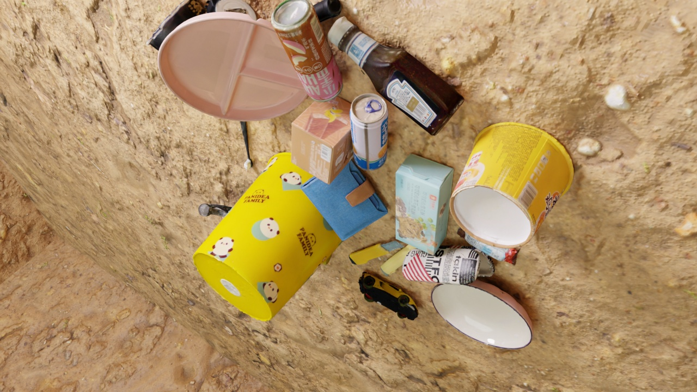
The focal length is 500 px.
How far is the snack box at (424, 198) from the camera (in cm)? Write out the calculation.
Opposite edges: (426, 158), (415, 248)
Physical span ≈ 14.6 cm
Span in the image = √((426 − 415)² + (248 − 158)²) = 91 px
Distance from the camera = focal length × physical span / span in the image = 500 × 14.6 / 91 = 80.2 cm
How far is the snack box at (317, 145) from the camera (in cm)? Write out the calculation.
Opposite edges: (326, 101), (327, 183)
Physical span ≈ 12.9 cm
Span in the image = √((327 − 326)² + (183 − 101)²) = 82 px
Distance from the camera = focal length × physical span / span in the image = 500 × 12.9 / 82 = 78.7 cm
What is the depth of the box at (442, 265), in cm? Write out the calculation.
Opposite edges: (402, 265), (494, 265)
Physical span ≈ 16.1 cm
Span in the image = 494 − 402 = 92 px
Distance from the camera = focal length × physical span / span in the image = 500 × 16.1 / 92 = 87.5 cm
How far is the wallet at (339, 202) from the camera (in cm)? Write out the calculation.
Opposite edges: (313, 176), (354, 234)
Physical span ≈ 12.5 cm
Span in the image = √((354 − 313)² + (234 − 176)²) = 71 px
Distance from the camera = focal length × physical span / span in the image = 500 × 12.5 / 71 = 88.0 cm
